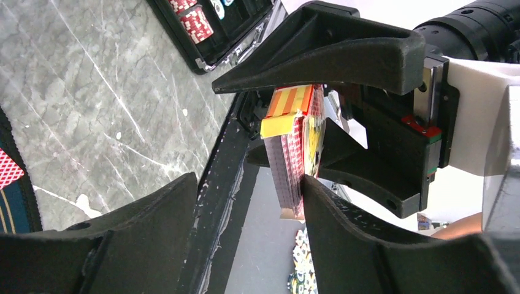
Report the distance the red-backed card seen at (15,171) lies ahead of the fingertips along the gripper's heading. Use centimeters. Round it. Roughly 4 cm.
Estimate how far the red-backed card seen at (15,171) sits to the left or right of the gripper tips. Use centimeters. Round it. About 20 cm to the left, I think.
